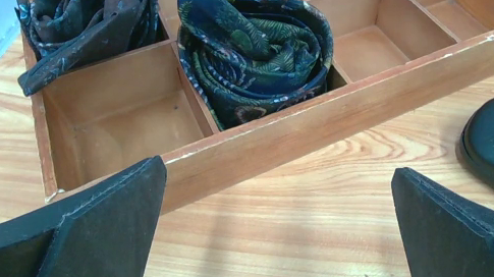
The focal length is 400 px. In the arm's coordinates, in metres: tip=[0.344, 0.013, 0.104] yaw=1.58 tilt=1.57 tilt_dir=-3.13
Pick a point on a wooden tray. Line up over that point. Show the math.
Wooden tray: pixel (354, 111)
Spot straight below the gripper: (277, 264)
Error right in the picture ≈ 0.046 m
Error up in the picture ≈ 0.086 m
Picture right, in the arm's axes = (cos(yaw), sin(yaw)) = (cos(1.58), sin(1.58)) = (-0.009, 1.000)
Picture up, in the arm's axes = (-sin(yaw), cos(yaw)) = (-1.000, -0.009)
Move = error right * picture right + error up * picture up = 0.046 * (-0.009, 1.000) + 0.086 * (-1.000, -0.009) = (-0.086, 0.045) m
New position = tip + move = (0.344, 0.013) + (-0.086, 0.045) = (0.258, 0.058) m
Distance to move = sqrt((-0.086)^2 + 0.045^2) = 0.097 m
Already lined up (within 0.02 m)? 0.097 >= 0.02, so no
